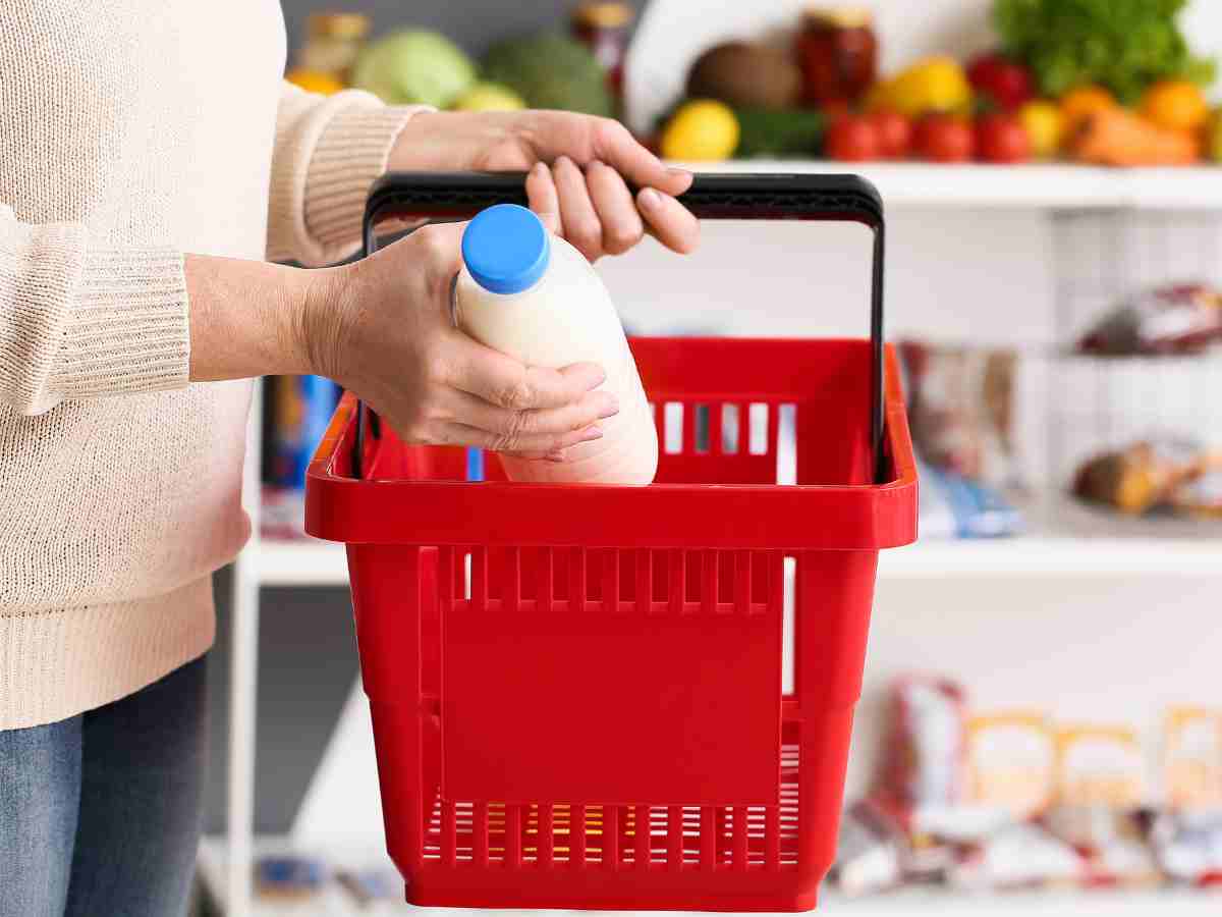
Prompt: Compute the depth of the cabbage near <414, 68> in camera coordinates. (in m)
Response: 2.326

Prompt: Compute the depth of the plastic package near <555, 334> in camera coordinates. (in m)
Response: 1.234

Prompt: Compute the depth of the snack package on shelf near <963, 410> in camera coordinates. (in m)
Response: 2.551

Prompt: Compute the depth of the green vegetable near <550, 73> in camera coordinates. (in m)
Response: 2.356

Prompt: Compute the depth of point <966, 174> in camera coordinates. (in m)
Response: 2.313

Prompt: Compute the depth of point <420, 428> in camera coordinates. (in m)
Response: 1.242

